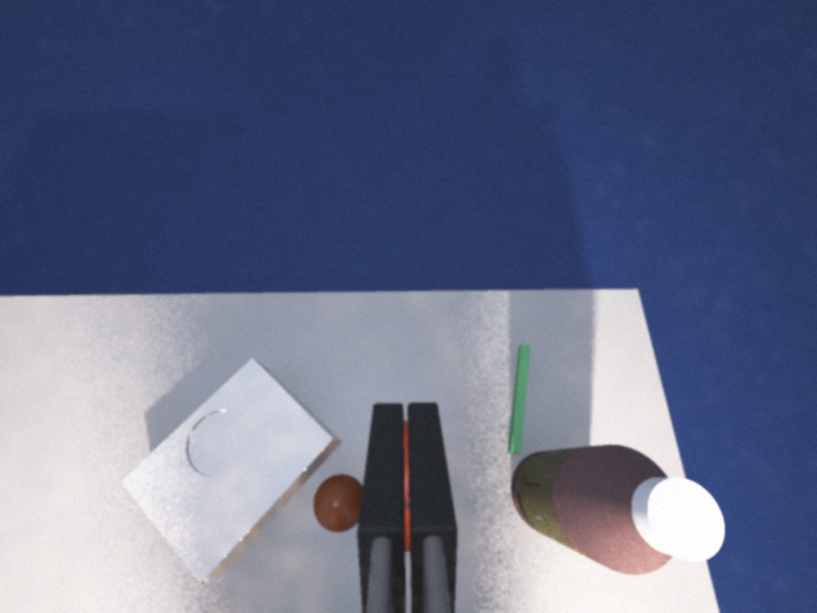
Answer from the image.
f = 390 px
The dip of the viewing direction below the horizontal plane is 68°.
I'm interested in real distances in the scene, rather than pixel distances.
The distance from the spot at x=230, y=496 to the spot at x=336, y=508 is 76 millimeters.
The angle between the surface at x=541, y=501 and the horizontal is 90°.
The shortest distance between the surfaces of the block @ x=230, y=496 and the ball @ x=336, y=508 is 13 millimeters.
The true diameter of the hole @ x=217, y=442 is 47 millimeters.
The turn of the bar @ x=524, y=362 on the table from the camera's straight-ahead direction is 12°.
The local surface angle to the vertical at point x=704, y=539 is 90°.
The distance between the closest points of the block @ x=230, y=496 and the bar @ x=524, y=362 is 139 millimeters.
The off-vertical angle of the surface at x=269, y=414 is 90°.
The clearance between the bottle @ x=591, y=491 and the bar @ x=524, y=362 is 6 millimeters.
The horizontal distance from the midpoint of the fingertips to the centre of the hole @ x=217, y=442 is 142 millimeters.
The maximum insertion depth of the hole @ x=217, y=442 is 4 millimeters.
